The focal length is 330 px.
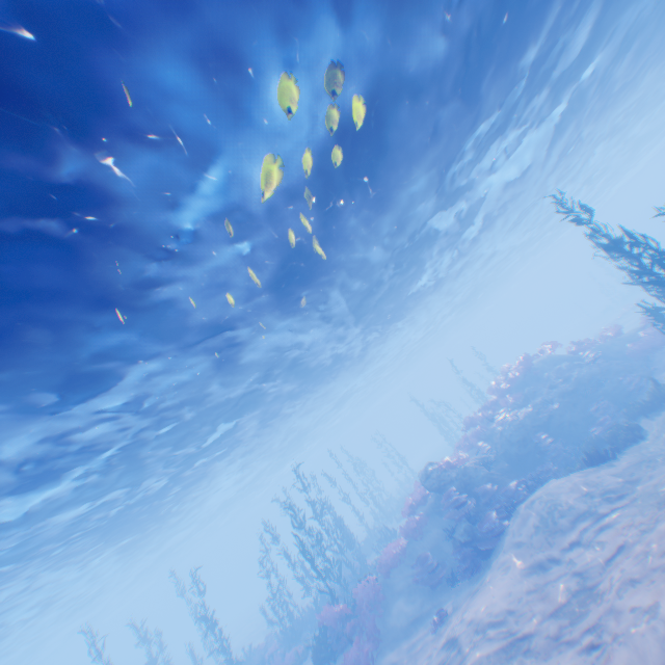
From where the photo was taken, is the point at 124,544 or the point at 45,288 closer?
the point at 45,288

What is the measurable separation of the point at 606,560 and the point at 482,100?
14048 mm

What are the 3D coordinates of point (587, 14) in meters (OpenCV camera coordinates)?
(8.90, -11.11, 11.60)

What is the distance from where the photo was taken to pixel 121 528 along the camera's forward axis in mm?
23781

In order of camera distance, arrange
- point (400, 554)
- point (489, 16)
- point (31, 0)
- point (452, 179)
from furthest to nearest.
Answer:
point (400, 554) → point (452, 179) → point (489, 16) → point (31, 0)

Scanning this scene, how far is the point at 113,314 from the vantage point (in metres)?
8.59

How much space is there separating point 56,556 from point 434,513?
22.3 m

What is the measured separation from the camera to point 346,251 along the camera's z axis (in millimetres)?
13742

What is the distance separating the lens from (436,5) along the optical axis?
7.64 metres

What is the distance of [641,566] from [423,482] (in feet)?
36.8

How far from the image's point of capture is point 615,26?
13.5 meters

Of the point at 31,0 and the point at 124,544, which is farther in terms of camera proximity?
the point at 124,544

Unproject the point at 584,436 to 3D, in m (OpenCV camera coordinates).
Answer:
(12.56, 5.21, 16.58)

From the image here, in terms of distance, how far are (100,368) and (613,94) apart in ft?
95.4

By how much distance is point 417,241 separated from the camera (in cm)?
1764

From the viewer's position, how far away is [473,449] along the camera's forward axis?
819 inches

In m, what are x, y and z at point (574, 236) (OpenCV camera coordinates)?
(48.95, -19.48, 67.38)

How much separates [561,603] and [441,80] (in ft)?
45.6

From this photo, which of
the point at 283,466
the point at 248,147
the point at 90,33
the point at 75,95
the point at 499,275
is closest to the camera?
the point at 90,33

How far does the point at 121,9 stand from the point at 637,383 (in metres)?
23.3

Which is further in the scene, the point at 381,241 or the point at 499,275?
the point at 499,275

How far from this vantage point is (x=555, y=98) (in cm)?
1499

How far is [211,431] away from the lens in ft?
66.2
